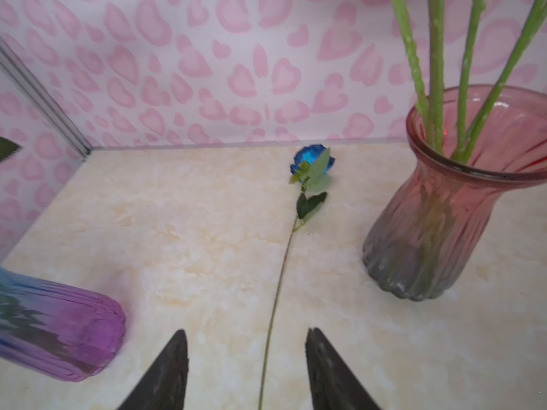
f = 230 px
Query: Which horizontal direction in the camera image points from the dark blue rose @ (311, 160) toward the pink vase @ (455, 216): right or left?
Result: right
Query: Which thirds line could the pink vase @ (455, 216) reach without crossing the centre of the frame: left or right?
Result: right
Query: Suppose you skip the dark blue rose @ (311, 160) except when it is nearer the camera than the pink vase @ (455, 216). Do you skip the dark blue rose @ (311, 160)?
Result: yes
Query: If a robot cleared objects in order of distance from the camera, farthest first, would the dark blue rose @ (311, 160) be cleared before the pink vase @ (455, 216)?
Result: yes
